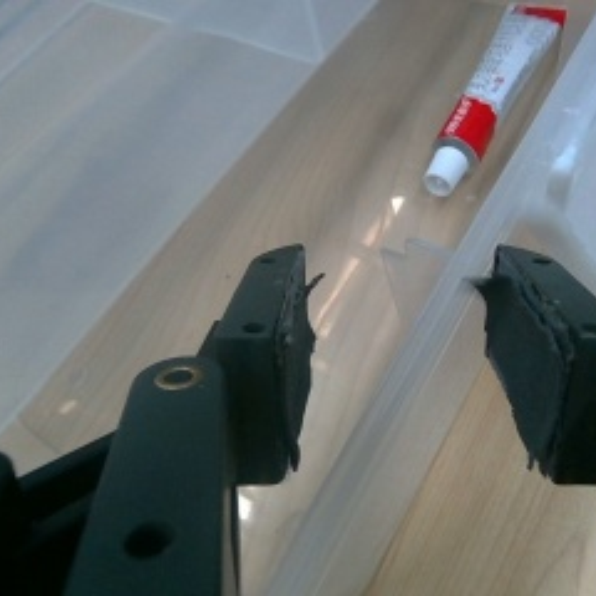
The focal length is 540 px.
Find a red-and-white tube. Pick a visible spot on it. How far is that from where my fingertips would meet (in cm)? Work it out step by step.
Where the fingertips would meet: pixel (409, 329), depth ≈ 11.2 cm
Red-and-white tube: pixel (530, 26), depth ≈ 25.5 cm
Ahead = object depth − fingertip depth = 25.5 − 11.2 = 14.3 cm
Right of the fingertips ≈ 7.2 cm
Down from the fingertips ≈ -13.6 cm
Straight-line distance = √(ahead² + right² + down²) = √(14.3² + 7.2² + (-13.6)²) = 21.0 cm
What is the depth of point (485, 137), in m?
0.23
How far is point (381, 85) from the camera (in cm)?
28.2
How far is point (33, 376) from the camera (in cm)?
23.2
